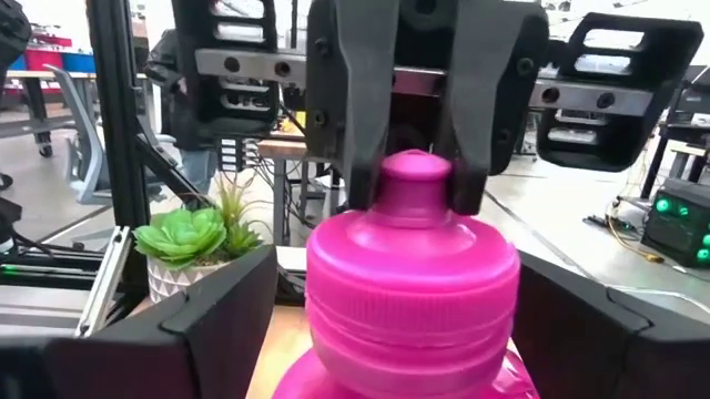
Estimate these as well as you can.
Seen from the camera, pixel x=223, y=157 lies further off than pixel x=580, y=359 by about 180.6 cm.
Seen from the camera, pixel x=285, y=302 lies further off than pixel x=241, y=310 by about 44.6 cm.
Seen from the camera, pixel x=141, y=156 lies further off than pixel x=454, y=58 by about 36.2 cm.
